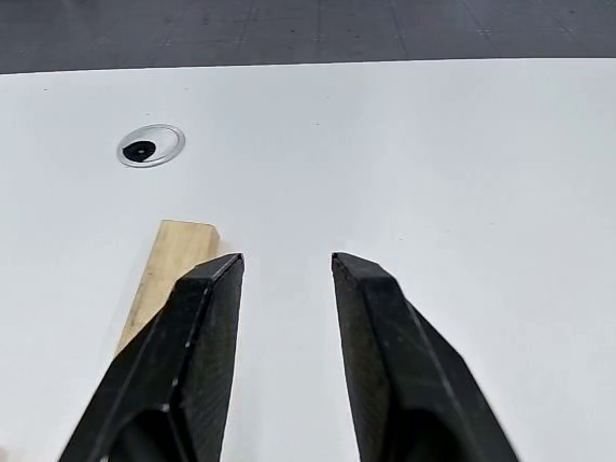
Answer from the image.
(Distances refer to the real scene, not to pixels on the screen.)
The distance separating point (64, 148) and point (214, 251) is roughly 20.1 centimetres.
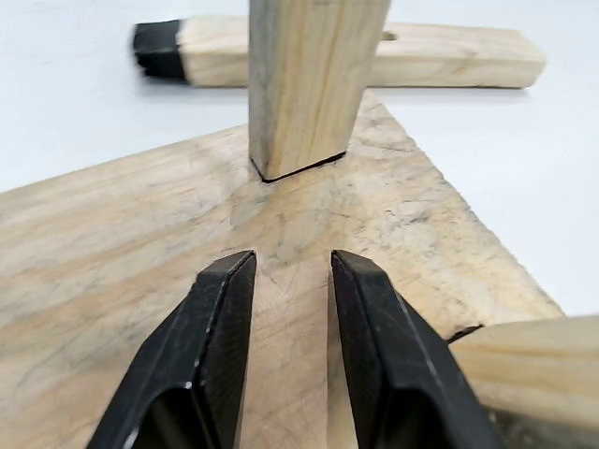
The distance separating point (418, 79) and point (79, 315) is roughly 20.2 centimetres.
